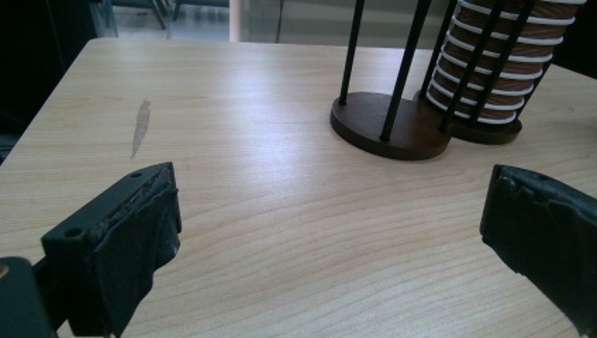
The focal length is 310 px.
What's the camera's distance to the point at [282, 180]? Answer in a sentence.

It's about 204 mm away.

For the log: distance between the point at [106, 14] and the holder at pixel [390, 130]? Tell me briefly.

Somewhere around 1715 mm.

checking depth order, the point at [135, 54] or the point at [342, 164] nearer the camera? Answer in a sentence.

It's the point at [342, 164].

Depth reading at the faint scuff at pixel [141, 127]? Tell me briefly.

About 236 mm.

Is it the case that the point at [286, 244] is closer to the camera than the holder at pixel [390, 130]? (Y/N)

Y.

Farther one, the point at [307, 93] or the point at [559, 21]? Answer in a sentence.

The point at [307, 93] is further.

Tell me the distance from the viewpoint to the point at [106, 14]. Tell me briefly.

Roughly 1446 mm.

